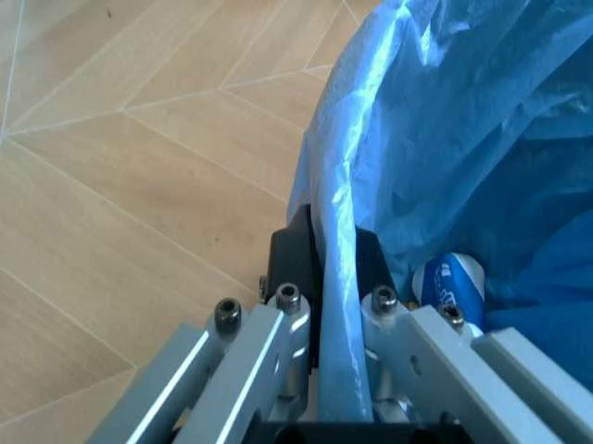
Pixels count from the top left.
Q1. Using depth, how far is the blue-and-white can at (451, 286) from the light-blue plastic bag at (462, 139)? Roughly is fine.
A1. 8 centimeters

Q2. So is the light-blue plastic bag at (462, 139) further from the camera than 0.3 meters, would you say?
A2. no

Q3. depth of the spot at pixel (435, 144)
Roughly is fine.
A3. 19 centimeters

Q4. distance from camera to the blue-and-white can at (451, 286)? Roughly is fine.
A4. 23 centimeters

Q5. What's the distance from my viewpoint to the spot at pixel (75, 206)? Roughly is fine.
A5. 50 centimeters

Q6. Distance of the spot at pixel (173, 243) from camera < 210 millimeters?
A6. no

